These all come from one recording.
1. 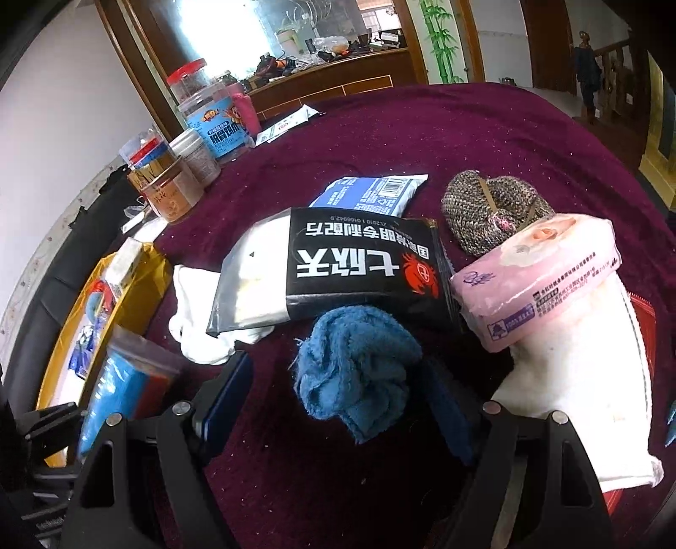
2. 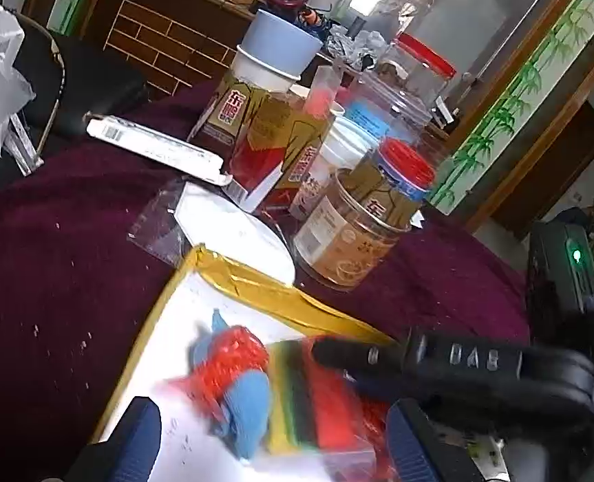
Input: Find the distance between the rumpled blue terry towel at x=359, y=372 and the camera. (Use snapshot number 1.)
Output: 3.7 inches
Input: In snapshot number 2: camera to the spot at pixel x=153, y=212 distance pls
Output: 12.3 inches
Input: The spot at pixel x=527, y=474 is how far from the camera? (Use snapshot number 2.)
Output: 5.6 inches
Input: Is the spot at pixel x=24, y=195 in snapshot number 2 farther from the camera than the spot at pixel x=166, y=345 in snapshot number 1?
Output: yes
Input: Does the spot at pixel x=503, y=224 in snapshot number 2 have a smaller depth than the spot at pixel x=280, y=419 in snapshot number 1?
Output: no
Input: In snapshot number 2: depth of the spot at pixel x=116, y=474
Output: 3.0 inches
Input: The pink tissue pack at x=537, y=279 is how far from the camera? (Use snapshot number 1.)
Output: 2.8 inches
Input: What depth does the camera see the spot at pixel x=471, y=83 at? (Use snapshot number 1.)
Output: 14.2 inches
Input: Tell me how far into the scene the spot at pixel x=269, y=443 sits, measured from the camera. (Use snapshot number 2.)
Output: 8.0 inches
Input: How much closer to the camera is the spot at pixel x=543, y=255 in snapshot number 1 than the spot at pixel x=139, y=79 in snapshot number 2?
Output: 40.1 inches
